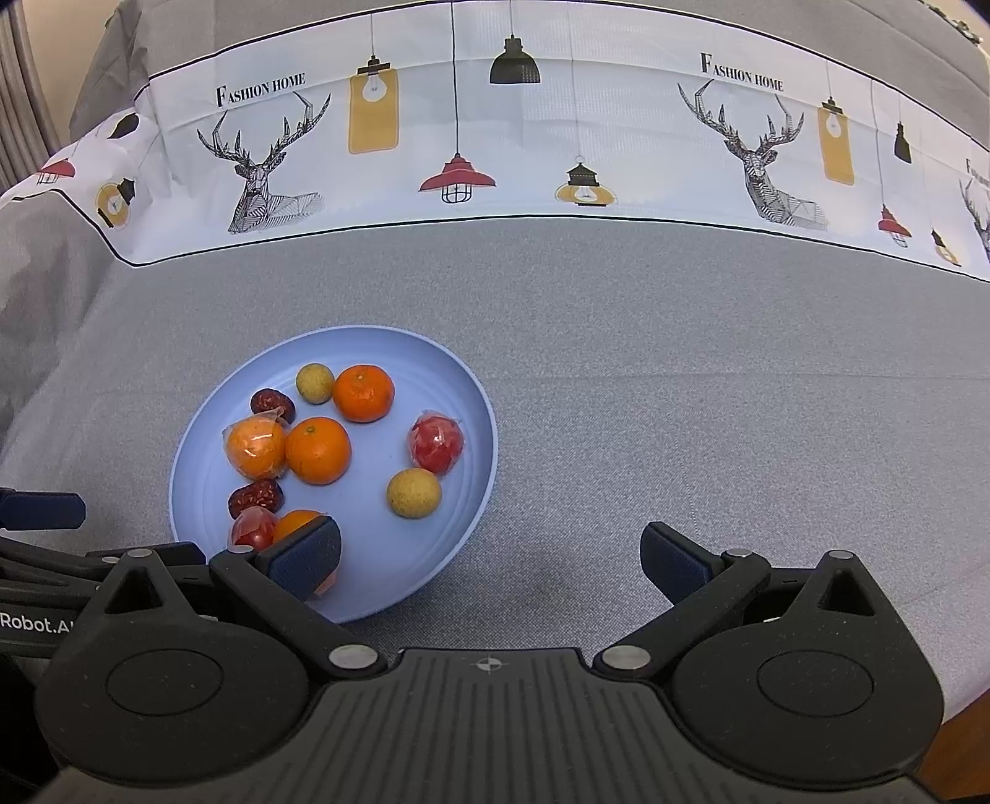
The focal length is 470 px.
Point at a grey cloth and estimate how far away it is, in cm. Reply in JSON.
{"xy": [781, 397], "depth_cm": 28.6}
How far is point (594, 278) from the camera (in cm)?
37.0
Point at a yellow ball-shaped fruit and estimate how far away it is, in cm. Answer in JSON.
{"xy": [414, 492], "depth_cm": 23.4}
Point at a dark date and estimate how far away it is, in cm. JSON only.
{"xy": [263, 492], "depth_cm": 23.6}
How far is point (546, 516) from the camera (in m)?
0.245
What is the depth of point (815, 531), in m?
0.222
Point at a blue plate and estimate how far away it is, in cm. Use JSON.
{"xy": [390, 556], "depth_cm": 22.9}
